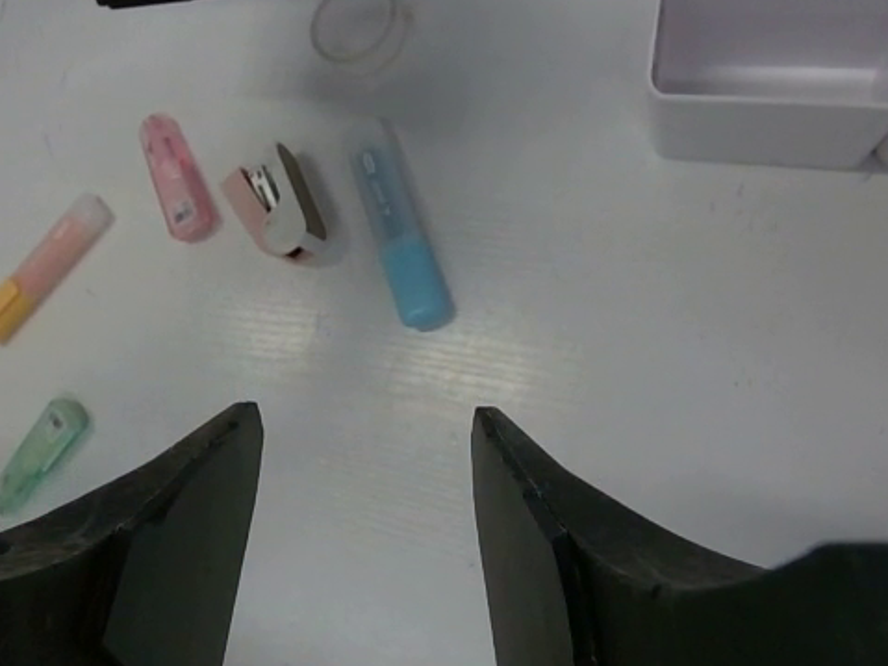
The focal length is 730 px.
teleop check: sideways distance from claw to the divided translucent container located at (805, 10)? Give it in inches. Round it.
Right 7 in
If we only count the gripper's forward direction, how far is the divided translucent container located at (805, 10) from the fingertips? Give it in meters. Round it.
About 0.20 m
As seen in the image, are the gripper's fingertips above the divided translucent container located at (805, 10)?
No
